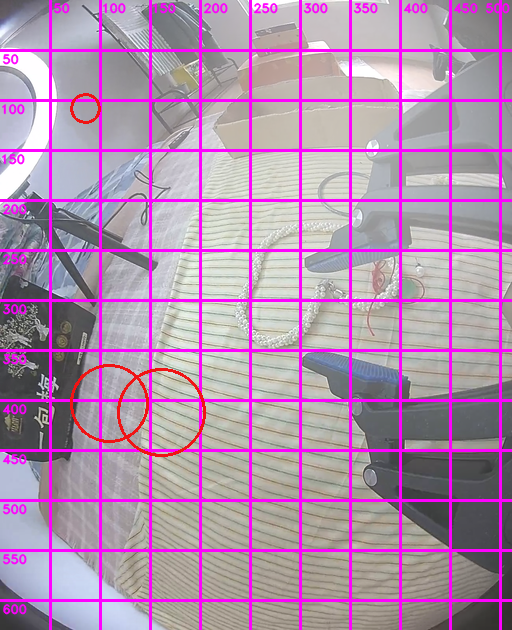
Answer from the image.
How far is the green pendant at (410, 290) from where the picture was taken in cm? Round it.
15 cm.
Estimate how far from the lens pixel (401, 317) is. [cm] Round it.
15 cm.
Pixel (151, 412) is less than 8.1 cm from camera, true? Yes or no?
No.
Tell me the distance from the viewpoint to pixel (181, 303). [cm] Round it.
24 cm.
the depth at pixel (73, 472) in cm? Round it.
21 cm.
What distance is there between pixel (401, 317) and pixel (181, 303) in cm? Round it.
20 cm.
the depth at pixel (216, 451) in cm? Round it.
16 cm.
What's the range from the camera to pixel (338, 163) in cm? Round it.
23 cm.
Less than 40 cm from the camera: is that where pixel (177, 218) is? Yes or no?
Yes.
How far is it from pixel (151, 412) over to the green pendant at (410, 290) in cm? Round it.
24 cm.
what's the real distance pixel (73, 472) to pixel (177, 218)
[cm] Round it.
39 cm.
